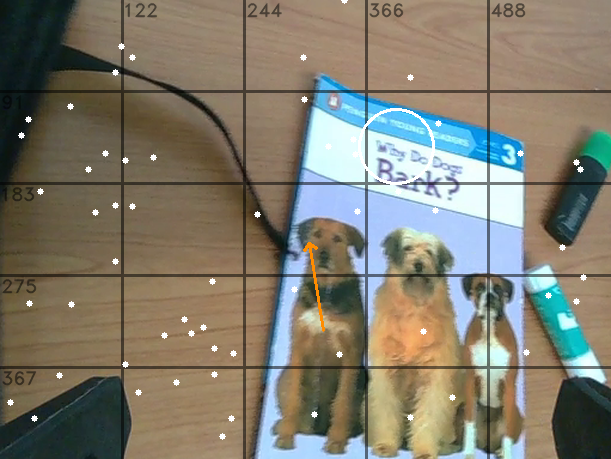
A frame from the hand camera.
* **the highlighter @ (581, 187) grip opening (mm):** 25
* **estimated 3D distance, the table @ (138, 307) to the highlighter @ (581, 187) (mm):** 307
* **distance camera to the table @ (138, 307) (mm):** 217
